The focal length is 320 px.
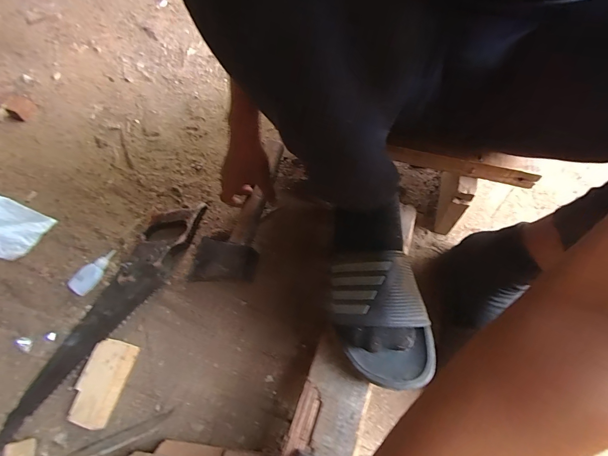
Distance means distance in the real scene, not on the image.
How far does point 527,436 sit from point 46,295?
619 millimetres

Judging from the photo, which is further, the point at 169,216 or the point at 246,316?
the point at 169,216

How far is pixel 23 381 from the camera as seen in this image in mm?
442

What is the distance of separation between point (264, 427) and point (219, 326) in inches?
5.69

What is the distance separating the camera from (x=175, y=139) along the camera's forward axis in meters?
0.670

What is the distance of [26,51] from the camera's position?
869 mm

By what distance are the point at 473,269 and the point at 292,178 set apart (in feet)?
1.083

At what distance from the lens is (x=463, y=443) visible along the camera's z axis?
0.168 meters

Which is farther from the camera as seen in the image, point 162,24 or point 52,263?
point 162,24

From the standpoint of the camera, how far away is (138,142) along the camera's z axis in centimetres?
66.3

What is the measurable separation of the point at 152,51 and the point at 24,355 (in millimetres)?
749

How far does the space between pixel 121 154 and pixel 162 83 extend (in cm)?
24.0

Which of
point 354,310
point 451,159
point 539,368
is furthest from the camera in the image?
point 451,159

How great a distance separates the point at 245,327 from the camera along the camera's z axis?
46.1cm

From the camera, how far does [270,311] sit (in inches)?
18.40

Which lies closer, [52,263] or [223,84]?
[52,263]

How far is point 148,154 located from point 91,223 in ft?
0.570

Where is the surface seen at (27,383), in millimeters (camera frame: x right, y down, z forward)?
(-384, 216, 442)

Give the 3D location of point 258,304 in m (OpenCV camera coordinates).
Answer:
(-0.068, 0.114, 0.475)

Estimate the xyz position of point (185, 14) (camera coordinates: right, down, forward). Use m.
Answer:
(-0.340, -0.610, 0.910)

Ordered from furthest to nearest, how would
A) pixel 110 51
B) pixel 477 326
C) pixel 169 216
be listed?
1. pixel 110 51
2. pixel 169 216
3. pixel 477 326

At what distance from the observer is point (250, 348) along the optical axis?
1.472 feet

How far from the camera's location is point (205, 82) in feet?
2.474
